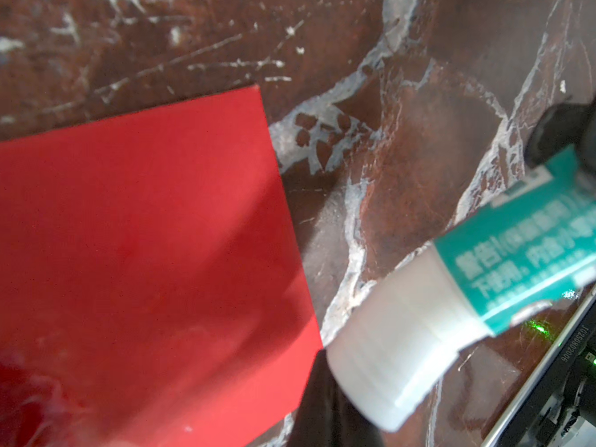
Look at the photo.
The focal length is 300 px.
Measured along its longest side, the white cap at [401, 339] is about 3.4 centimeters.
